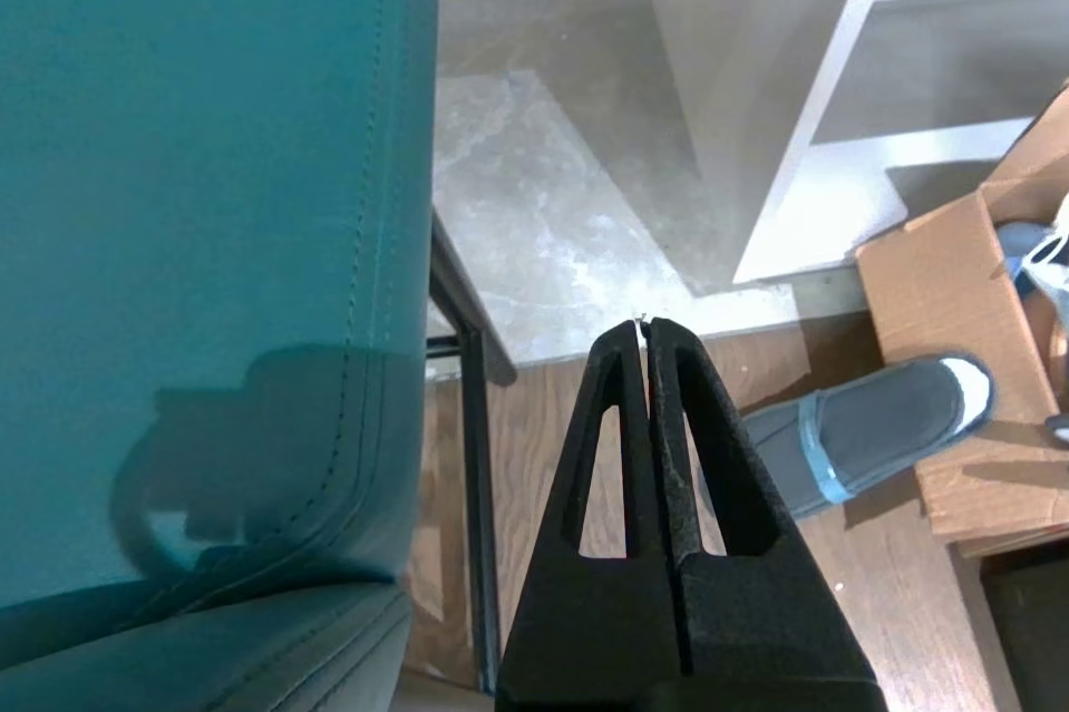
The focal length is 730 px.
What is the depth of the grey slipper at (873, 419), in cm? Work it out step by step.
Real span ~ 8.9 cm
Edge pixels: (858, 377), (894, 475)
Span in pixels = sqrt((894 - 858)**2 + (475 - 377)**2) = 104 px
Distance = focal length * real span / span in pixels = 730 * 8.9 / 104 = 62.5 cm
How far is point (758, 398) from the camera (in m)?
0.790
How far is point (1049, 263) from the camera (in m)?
0.592
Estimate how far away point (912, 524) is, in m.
0.730
